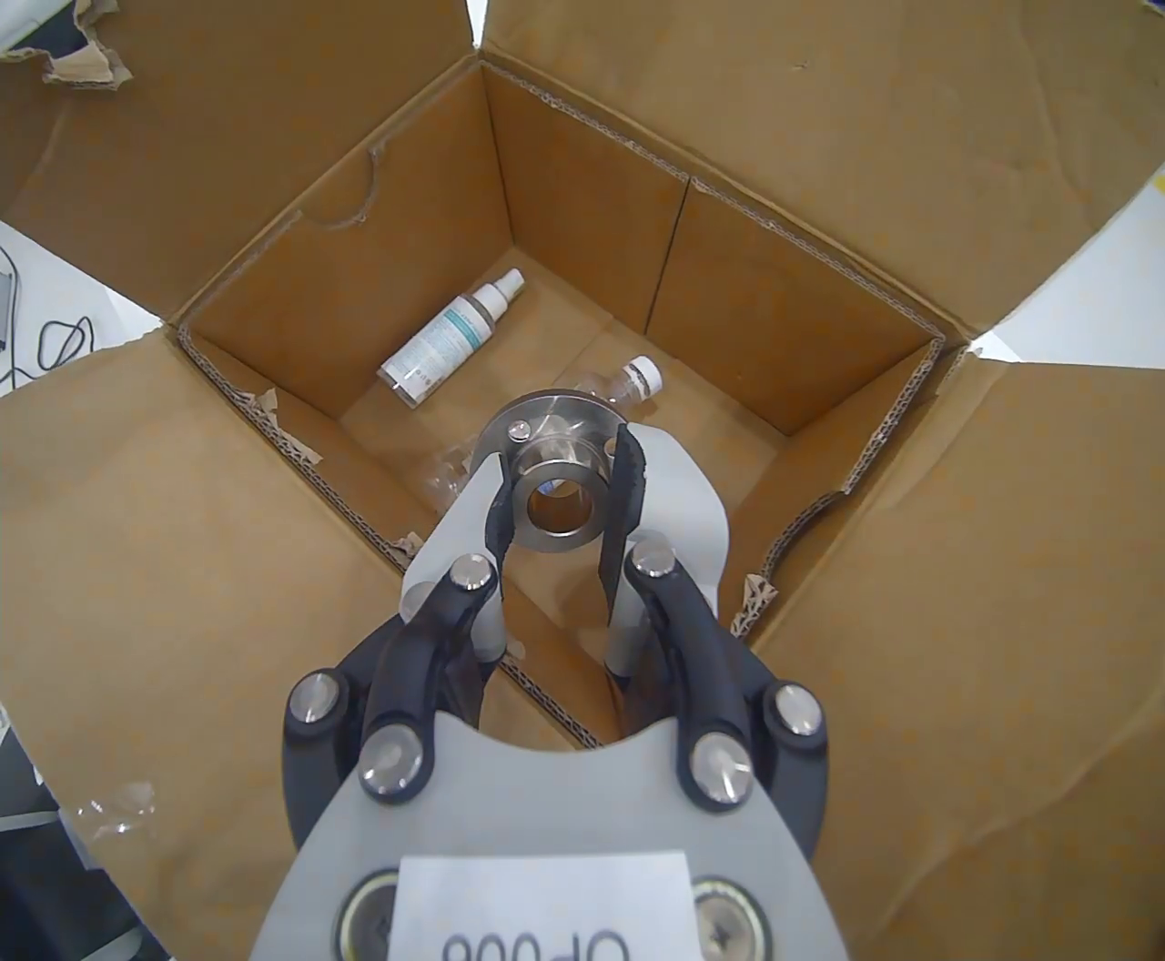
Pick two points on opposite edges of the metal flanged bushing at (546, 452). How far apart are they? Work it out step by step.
Actual size: about 4.9 cm
Endpoints: (527, 547), (559, 389)
Size in the image = sqrt((559 - 527)^2 + (547 - 389)^2) = 161 px
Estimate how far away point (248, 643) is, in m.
0.145
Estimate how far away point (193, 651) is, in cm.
14.0
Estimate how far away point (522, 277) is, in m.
0.349
